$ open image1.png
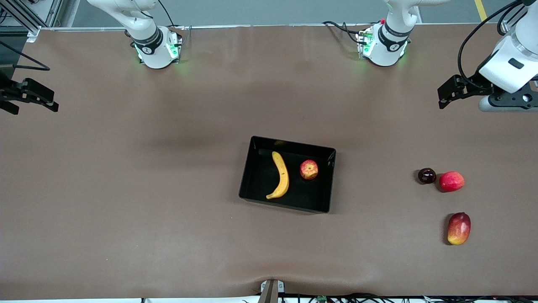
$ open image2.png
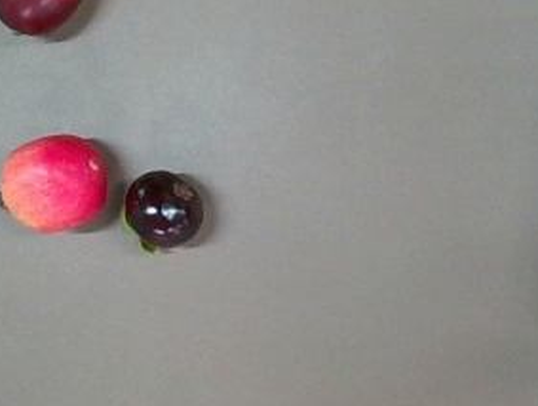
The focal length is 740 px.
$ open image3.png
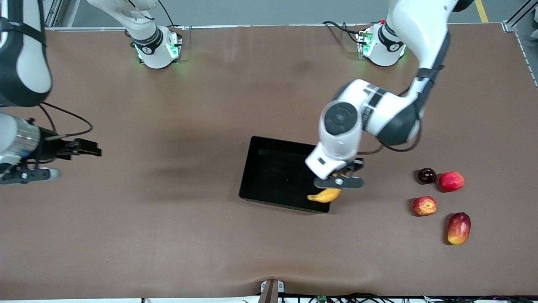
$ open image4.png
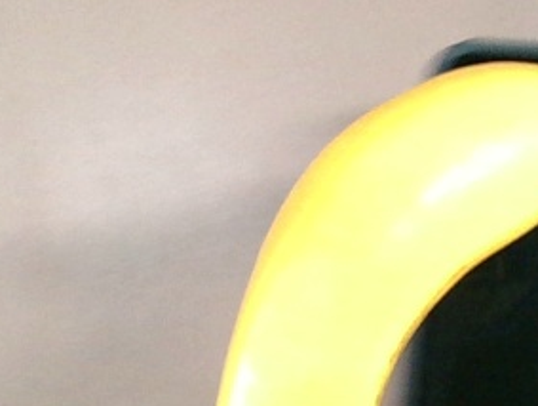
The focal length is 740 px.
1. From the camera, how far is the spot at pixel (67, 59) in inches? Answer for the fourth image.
15.4 inches
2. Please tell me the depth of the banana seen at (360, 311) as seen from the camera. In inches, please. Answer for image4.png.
5.3 inches
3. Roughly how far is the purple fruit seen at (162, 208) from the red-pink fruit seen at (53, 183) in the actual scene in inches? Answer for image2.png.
3.2 inches
